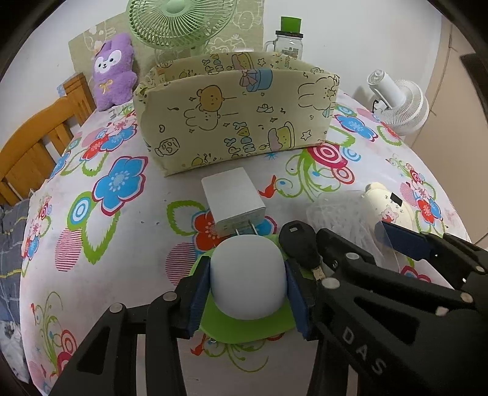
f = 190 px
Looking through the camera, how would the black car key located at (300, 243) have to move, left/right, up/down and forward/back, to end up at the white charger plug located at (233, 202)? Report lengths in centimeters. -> left 4.9 cm / up 3.0 cm / forward 1.0 cm
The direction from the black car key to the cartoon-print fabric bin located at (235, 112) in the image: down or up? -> up
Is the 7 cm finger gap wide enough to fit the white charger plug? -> yes
